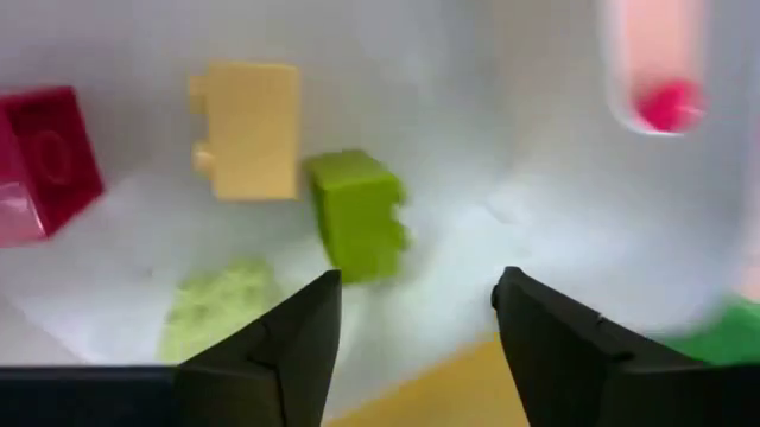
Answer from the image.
Query: On a slide of this picture viewed from its reverse side, which way from the dark pink block at <43, 160> is the green block at <355, 214>, left or right?
Result: left
Query: Suppose a bug flipped the camera feed horizontally. Would the yellow block at <247, 131> then show up to the right or left of the dark pink block at <43, 160>?
Result: left
Query: If the camera turned away from the yellow block at <247, 131> by mistake, from which edge of the view would the yellow block at <247, 131> leave, right or left?
Result: left
